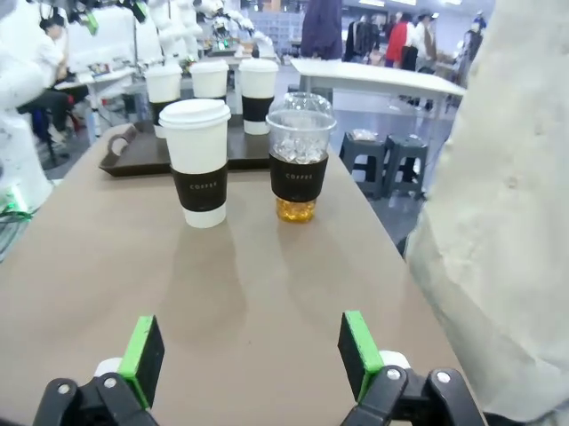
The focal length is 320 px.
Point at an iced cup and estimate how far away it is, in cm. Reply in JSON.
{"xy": [300, 122], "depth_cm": 37.9}
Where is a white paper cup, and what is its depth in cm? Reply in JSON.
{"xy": [208, 73], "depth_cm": 63.3}
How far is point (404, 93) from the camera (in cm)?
180.9
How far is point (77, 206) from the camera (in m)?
0.48
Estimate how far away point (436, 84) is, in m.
1.87
